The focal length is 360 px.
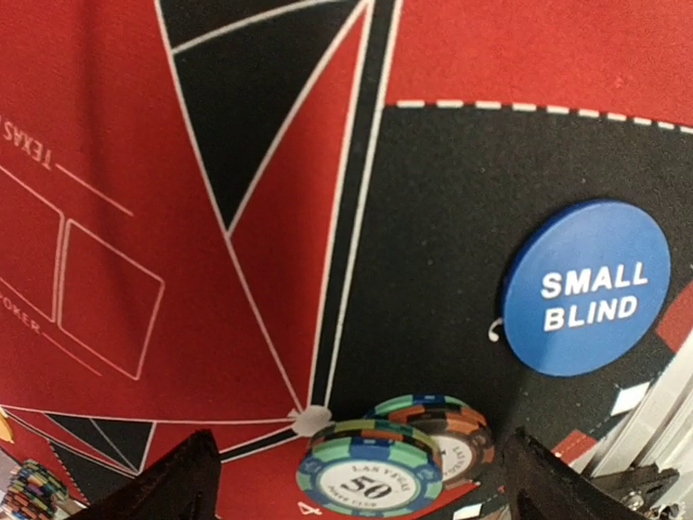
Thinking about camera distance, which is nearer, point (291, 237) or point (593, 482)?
point (291, 237)

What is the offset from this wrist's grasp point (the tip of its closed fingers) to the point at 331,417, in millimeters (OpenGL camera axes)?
(-8, 9, -9)

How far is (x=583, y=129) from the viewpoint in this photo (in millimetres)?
62

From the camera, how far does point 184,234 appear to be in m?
0.078

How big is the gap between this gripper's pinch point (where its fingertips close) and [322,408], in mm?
18

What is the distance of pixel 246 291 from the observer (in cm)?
8.4

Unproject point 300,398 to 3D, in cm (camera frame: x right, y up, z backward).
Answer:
(-1.6, -3.6, -9.9)

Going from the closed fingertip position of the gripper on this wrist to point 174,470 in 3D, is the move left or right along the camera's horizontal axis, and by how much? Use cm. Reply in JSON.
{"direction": "left", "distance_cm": 4.4}

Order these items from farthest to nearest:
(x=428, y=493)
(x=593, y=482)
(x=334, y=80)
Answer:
(x=593, y=482)
(x=428, y=493)
(x=334, y=80)

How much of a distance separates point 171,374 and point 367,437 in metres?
0.063

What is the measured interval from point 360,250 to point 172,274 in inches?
1.86

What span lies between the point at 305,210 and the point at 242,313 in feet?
0.104

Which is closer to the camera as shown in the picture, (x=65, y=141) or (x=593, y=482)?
(x=65, y=141)

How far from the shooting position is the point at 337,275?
0.081 meters

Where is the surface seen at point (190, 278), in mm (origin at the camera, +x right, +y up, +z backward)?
(-41, -2, -83)

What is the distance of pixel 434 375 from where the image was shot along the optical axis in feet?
0.303

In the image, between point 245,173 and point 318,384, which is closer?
point 245,173

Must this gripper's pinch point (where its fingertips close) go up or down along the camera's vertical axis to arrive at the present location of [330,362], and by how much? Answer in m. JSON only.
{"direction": "up", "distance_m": 0.029}

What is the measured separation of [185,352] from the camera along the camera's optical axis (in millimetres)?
94

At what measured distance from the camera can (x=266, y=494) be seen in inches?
5.06

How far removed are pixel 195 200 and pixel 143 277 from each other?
1.11 inches

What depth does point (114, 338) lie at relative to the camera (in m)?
0.095

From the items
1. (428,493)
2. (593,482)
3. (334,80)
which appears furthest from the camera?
(593,482)

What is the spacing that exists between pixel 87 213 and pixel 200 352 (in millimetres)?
49

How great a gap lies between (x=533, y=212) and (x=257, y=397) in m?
0.088

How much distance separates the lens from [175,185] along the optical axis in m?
0.073

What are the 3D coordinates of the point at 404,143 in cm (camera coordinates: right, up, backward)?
(0.9, 2.5, -6.7)
